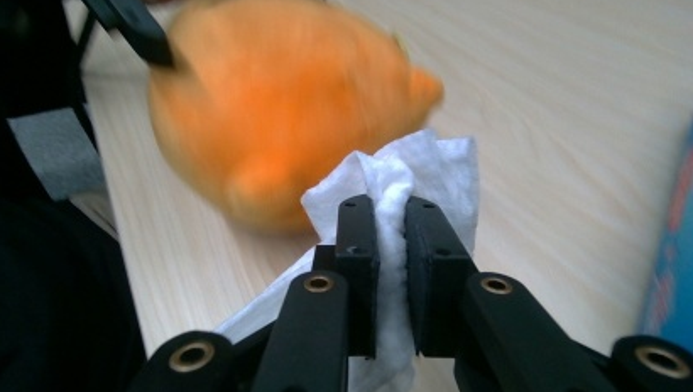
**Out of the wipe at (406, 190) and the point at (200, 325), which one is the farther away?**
The point at (200, 325), it's more distant.

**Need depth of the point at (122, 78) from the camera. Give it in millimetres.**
Estimated at 324 millimetres.

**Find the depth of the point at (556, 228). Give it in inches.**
Somewhere near 7.5 inches.

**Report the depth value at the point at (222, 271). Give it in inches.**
Roughly 7.4 inches.

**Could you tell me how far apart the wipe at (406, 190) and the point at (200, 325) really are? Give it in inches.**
Somewhere around 4.9 inches.

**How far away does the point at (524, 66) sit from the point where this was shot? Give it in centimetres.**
It's about 28.8 centimetres away.

